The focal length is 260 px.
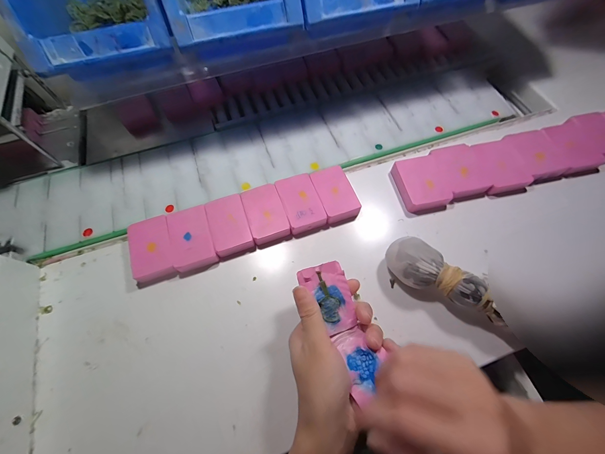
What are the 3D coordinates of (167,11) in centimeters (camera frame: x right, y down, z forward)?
(-11.9, -19.1, 22.9)

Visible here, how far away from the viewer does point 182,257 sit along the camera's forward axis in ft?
0.926

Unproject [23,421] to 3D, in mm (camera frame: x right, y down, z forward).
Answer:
(-247, 172, 229)

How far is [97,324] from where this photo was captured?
272mm

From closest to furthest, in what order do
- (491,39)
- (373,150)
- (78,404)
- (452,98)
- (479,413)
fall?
1. (479,413)
2. (78,404)
3. (373,150)
4. (452,98)
5. (491,39)

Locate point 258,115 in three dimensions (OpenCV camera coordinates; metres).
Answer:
(-0.068, -0.173, 0.400)

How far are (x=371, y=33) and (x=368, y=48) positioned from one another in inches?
5.56

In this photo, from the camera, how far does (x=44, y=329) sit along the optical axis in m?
0.272

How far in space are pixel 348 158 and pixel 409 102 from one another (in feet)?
0.482

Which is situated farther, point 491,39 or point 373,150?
point 491,39

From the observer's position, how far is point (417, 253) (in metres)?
0.255

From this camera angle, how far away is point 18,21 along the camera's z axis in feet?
0.706

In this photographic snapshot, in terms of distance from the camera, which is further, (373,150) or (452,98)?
(452,98)

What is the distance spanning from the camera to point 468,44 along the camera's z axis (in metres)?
0.460

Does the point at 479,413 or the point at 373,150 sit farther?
the point at 373,150

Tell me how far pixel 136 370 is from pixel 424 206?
357 millimetres

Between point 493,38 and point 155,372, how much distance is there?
0.711 meters

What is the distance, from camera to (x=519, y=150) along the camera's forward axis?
34.2cm

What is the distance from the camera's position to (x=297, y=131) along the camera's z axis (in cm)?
37.0

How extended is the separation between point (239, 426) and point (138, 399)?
0.100 meters

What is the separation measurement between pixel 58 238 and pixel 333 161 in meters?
0.346

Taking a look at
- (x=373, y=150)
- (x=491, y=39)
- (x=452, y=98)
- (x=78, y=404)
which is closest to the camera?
(x=78, y=404)

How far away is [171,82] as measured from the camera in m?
0.280
